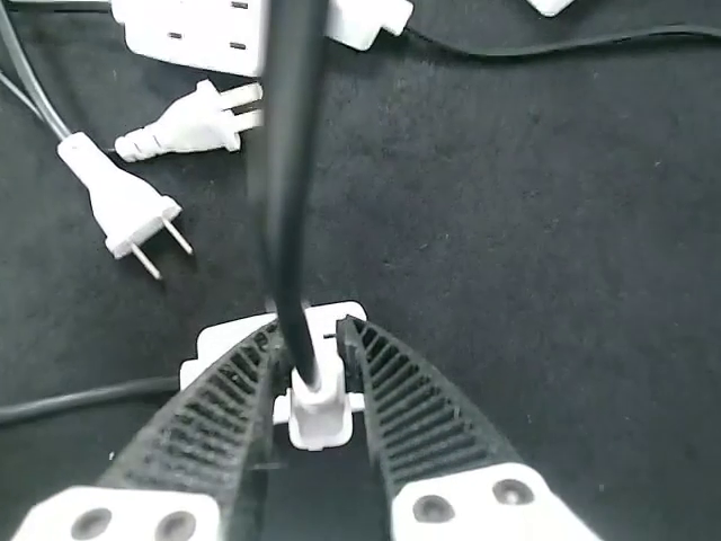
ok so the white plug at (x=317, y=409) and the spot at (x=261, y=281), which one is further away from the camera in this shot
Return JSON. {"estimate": "spot at (x=261, y=281)"}
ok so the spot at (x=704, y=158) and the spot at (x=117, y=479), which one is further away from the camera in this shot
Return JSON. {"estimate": "spot at (x=704, y=158)"}
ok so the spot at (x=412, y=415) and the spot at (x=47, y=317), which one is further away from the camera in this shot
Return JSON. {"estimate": "spot at (x=47, y=317)"}
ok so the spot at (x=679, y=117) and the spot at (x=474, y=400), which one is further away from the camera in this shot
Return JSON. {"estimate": "spot at (x=679, y=117)"}
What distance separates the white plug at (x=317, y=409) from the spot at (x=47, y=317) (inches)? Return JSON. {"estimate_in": 4.1}
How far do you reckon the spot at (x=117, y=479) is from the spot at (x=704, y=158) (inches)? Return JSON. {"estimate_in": 8.0}
